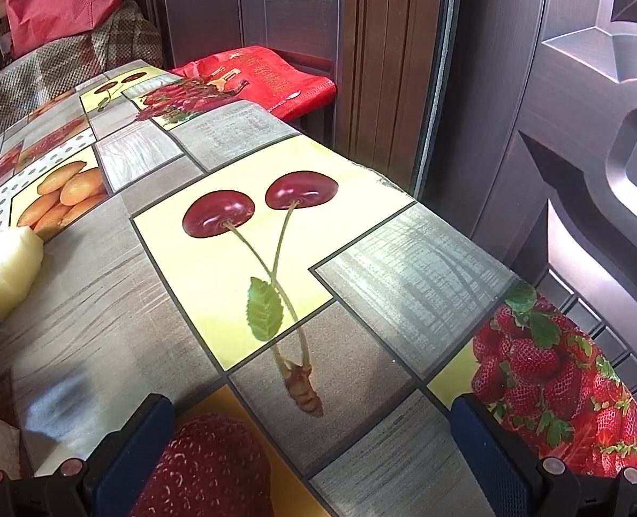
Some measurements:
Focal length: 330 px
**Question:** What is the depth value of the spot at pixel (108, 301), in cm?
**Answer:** 13.4

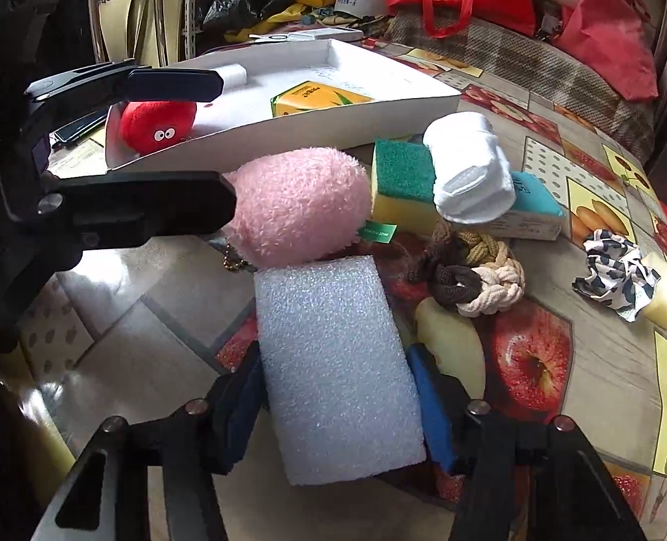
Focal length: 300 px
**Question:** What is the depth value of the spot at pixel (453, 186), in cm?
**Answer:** 13.0

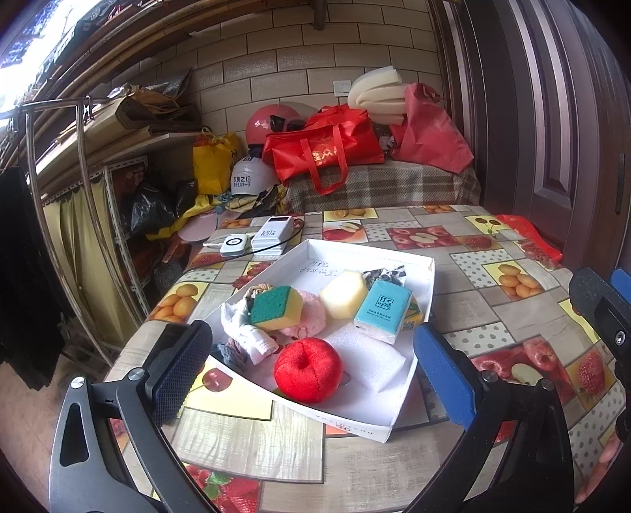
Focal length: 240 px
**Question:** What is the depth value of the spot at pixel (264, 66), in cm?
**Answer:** 87.5

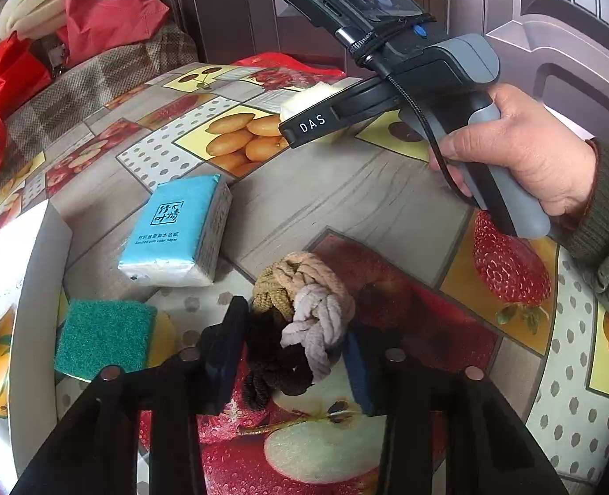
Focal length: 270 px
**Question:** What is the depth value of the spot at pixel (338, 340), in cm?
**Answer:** 9.6

